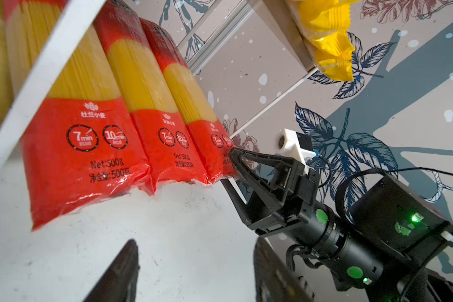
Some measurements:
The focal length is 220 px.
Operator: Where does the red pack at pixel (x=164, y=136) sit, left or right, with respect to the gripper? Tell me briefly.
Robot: Pretty sure it's left.
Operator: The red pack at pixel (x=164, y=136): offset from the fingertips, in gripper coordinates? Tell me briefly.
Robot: Shift 2.7 cm left, 2.3 cm down and 12.9 cm forward.
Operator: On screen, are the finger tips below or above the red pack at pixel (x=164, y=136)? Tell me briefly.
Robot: The finger tips appear below the red pack at pixel (x=164, y=136) in the photo.
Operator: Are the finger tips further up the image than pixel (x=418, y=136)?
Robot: No.
